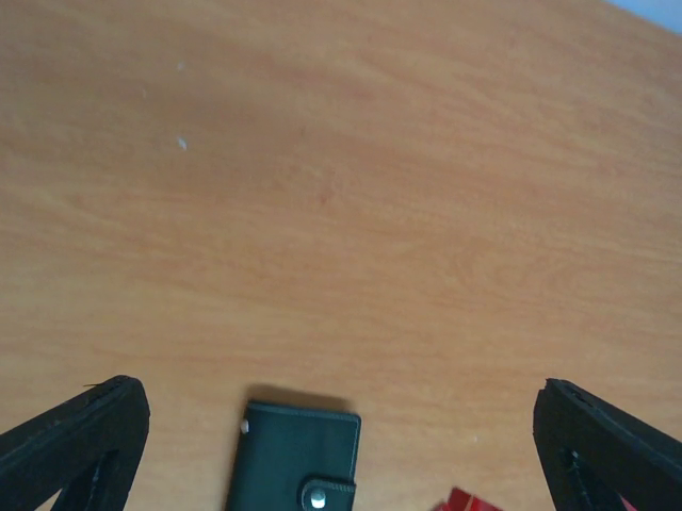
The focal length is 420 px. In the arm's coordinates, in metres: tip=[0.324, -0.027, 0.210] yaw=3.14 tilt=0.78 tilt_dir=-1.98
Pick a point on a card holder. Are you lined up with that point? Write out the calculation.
Card holder: pixel (296, 452)
Going straight down, the gripper lands at: (232, 370)
Error right in the image ≈ 0.042 m
Error up in the image ≈ -0.051 m
Image right, in the arm's axes = (cos(yaw), sin(yaw)) = (cos(3.14), sin(3.14)) = (-1.000, 0.002)
Image up, in the arm's axes = (-sin(yaw), cos(yaw)) = (-0.002, -1.000)
Move = error right × image right + error up × image up = 0.042 × (-1.000, 0.002) + (-0.051) × (-0.002, -1.000) = (-0.042, 0.051) m
Goal = tip + move = (0.324, -0.027) + (-0.042, 0.051) = (0.282, 0.024) m
Distance to move = √((-0.042)² + 0.051²) = 0.066 m
Lined up (within 0.02 m)? 0.066 ≥ 0.02, so no
